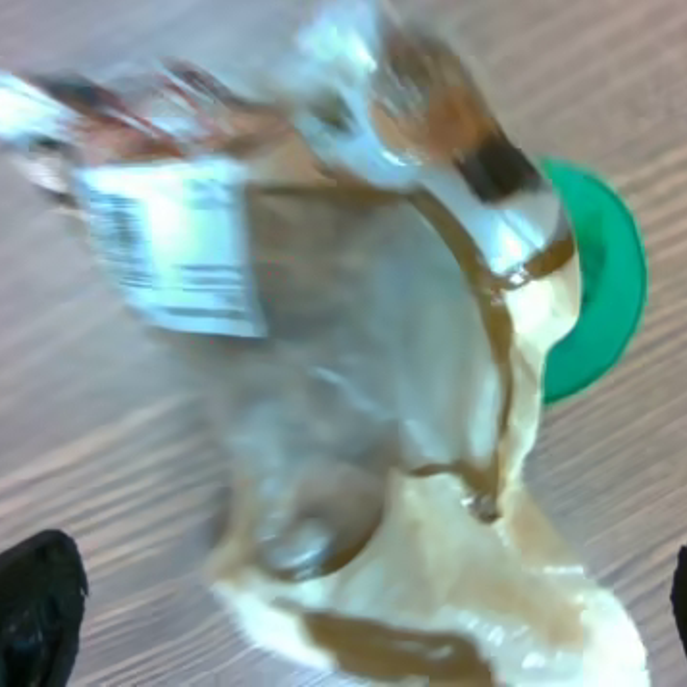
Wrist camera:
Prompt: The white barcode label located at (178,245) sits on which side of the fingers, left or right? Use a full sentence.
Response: With respect to the fingers, the white barcode label located at (178,245) is located on the left.

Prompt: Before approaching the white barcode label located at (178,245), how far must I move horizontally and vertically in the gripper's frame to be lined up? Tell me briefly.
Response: Shift 52 millimeters left and 29 millimeters up.

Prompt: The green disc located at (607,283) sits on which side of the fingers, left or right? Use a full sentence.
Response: With respect to the fingers, the green disc located at (607,283) is located on the right.

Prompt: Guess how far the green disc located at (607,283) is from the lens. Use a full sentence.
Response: Seen from the camera, the green disc located at (607,283) lies at a depth of 170 millimeters.

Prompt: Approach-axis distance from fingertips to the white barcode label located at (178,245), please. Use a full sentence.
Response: The axial distance from the jaws to the white barcode label located at (178,245) is 73 millimeters.

